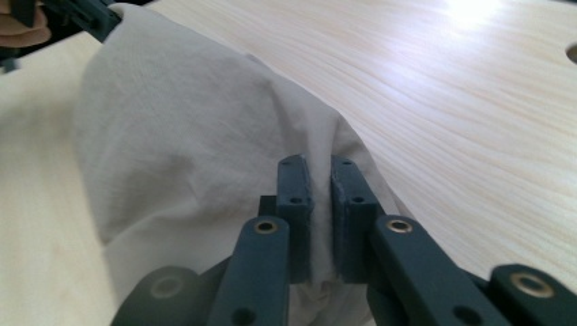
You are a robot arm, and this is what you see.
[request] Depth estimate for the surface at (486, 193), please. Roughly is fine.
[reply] about 192 mm
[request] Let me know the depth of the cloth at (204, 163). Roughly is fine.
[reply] about 124 mm
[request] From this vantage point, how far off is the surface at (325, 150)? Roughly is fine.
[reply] about 108 mm
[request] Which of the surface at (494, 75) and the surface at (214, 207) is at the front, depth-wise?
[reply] the surface at (214, 207)
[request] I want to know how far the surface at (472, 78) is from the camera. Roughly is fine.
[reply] about 263 mm
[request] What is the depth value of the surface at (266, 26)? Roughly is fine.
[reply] about 381 mm
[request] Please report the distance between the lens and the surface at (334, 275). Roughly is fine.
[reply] about 84 mm
